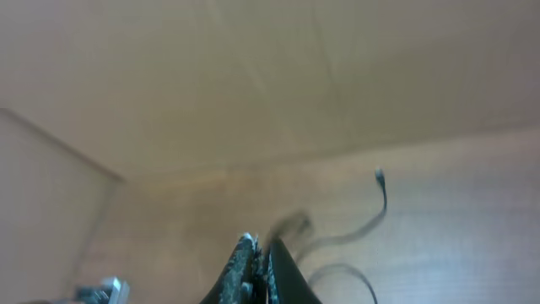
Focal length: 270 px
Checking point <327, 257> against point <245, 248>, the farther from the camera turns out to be point <327, 257>.
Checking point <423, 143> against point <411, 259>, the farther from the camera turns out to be point <423, 143>.
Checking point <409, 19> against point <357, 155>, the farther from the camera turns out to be point <357, 155>.
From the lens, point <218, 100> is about 59 cm away.
